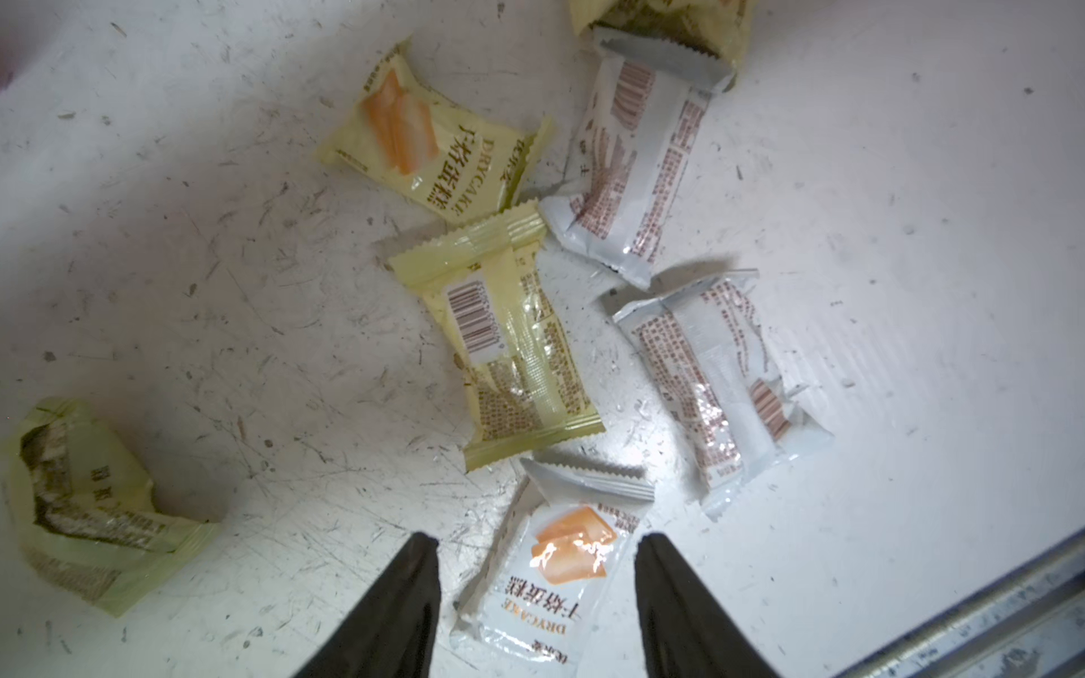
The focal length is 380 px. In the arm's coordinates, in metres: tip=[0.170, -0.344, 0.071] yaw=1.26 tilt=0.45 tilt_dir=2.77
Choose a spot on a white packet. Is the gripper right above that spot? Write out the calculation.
White packet: pixel (691, 330)
Where the gripper would land: (537, 477)
Gap right in the picture ≈ 0.055 m
Gap up in the picture ≈ 0.051 m
Picture right, in the arm's axes = (cos(yaw), sin(yaw)) = (cos(1.26), sin(1.26)) = (0.306, 0.952)
Picture up, in the arm's axes = (-sin(yaw), cos(yaw)) = (-0.952, 0.306)
Move = gap right × picture right + gap up × picture up = 0.055 × (0.306, 0.952) + 0.051 × (-0.952, 0.306) = (-0.032, 0.068) m
New position = tip + move = (0.170, -0.344) + (-0.032, 0.068) = (0.138, -0.276) m
Length of the move = √((-0.032)² + 0.068²) = 0.075 m
Lined up (within 0.02 m)? 0.075 ≥ 0.02, so no
